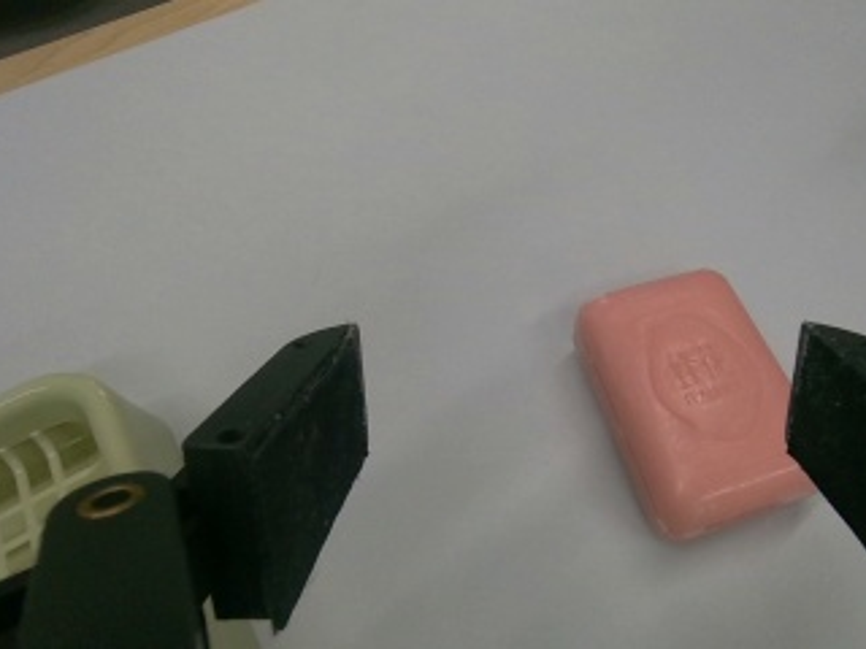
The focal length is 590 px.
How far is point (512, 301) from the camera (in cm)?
22.0
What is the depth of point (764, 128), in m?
0.271
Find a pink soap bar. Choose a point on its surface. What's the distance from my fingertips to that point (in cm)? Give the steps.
Where the fingertips would meet: pixel (567, 363), depth ≈ 11.4 cm
Pink soap bar: pixel (686, 374), depth ≈ 17.3 cm
Ahead = object depth − fingertip depth = 17.3 − 11.4 = 5.9 cm
Right of the fingertips ≈ 4.0 cm
Down from the fingertips ≈ 0.7 cm
Total distance = √(ahead² + right² + down²) = √(5.9² + 4.0² + 0.7²) = 7.2 cm
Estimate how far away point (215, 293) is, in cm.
22.2
